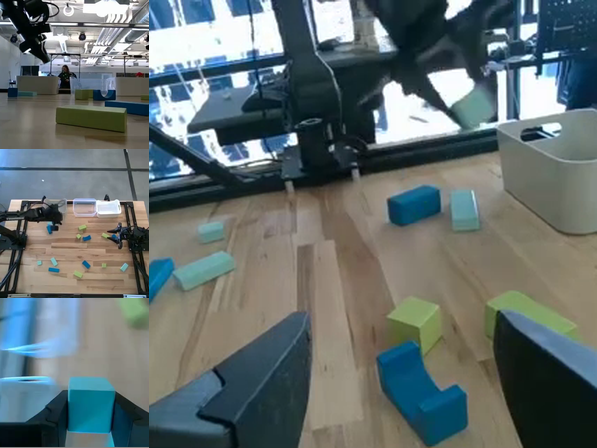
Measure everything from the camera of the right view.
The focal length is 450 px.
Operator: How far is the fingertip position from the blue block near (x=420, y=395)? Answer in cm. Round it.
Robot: 20 cm
